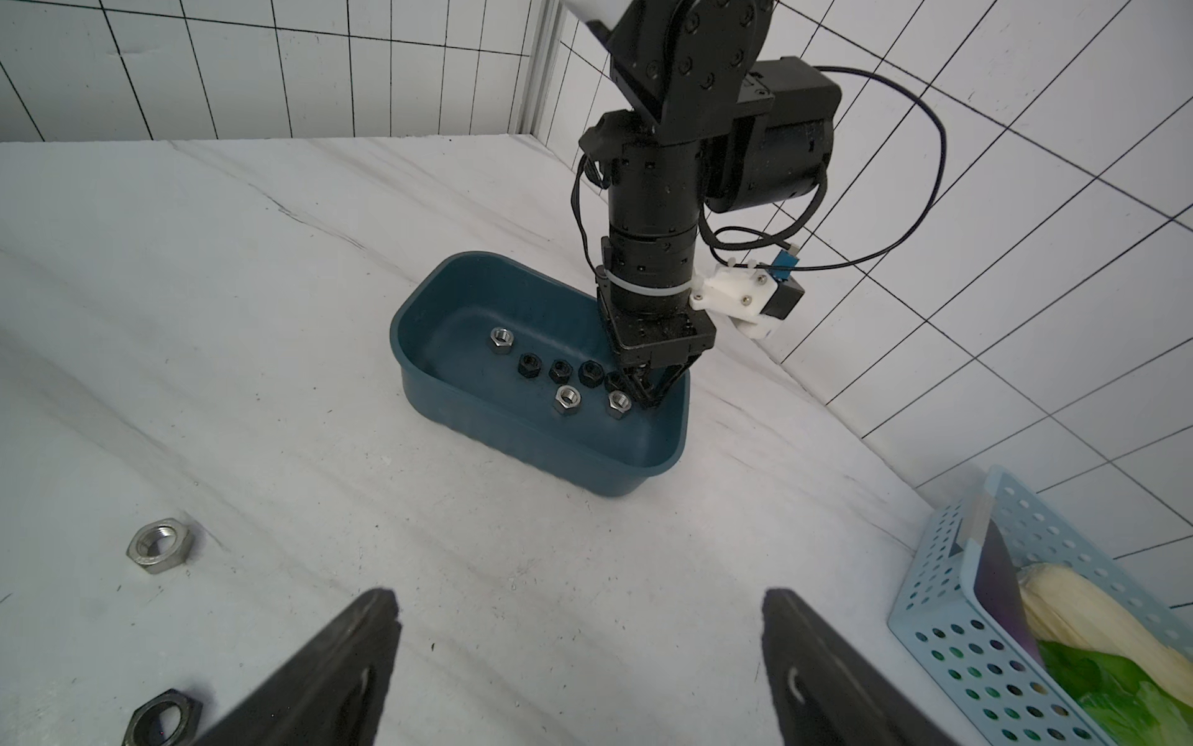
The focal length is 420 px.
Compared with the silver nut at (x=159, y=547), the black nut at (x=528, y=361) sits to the right in the photo.
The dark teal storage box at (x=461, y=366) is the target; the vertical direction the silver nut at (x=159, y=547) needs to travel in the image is up.
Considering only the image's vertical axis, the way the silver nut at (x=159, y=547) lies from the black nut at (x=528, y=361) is down.
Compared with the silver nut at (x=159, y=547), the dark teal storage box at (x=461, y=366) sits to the right in the photo.
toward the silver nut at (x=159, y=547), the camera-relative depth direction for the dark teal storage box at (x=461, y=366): closer
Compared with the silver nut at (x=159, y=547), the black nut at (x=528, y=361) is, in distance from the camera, farther.
